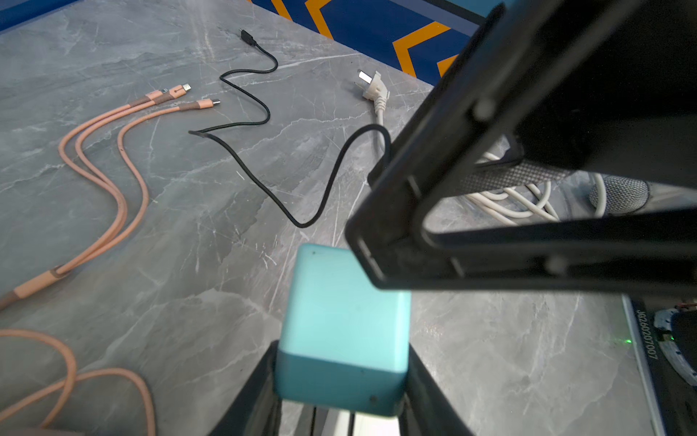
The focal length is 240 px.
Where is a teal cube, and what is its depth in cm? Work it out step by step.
Pixel: (342, 358)
Opposite edges: (284, 320), (408, 340)
Size in the image = sqrt((408 - 284)^2 + (340 - 320)^2) = 126 px
Actual size ≈ 4.0 cm
Distance from the camera = focal length * actual size / size in the image = 240 * 4.0 / 126 = 7.6 cm
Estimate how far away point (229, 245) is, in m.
0.201
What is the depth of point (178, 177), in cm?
22.0
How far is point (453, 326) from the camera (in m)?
0.208
